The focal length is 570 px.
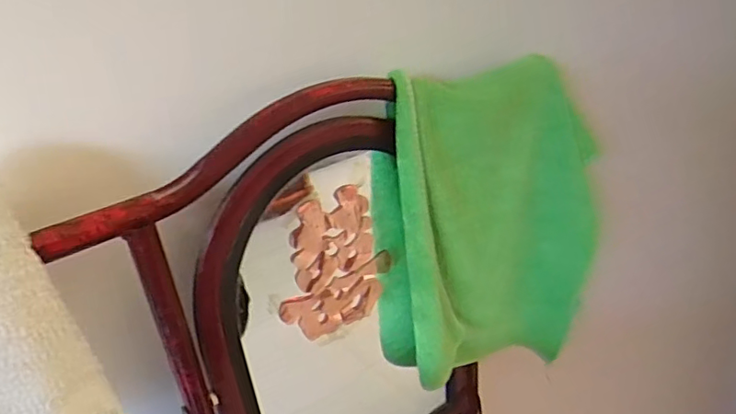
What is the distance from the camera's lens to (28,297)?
0.272 metres

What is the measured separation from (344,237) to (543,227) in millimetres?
223

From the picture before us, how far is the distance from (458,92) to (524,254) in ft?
0.642

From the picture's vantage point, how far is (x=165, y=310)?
0.353m

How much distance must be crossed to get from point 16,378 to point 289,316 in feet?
0.623

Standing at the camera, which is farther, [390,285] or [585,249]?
[585,249]

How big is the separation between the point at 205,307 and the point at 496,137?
0.280 m

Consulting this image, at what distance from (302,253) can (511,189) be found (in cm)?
21.5

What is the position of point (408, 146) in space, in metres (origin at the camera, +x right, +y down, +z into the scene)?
(0.030, -0.045, 0.419)

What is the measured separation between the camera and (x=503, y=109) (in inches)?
19.16

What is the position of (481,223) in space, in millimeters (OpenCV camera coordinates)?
(103, 15, 514)

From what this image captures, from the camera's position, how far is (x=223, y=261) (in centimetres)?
37.6

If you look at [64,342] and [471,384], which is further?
[471,384]

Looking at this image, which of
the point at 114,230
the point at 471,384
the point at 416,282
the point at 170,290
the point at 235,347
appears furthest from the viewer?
the point at 471,384

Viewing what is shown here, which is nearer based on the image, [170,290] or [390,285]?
[170,290]

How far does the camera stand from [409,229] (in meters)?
0.445

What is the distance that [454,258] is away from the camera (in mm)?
504

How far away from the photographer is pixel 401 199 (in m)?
0.442

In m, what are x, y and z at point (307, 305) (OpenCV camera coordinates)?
(-0.046, 0.075, 0.430)

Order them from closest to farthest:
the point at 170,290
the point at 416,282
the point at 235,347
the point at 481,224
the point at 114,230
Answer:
the point at 114,230 < the point at 170,290 < the point at 235,347 < the point at 416,282 < the point at 481,224

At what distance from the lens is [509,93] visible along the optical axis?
1.583 ft

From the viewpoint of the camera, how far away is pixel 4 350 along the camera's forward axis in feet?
0.853

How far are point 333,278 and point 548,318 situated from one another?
26.8 cm
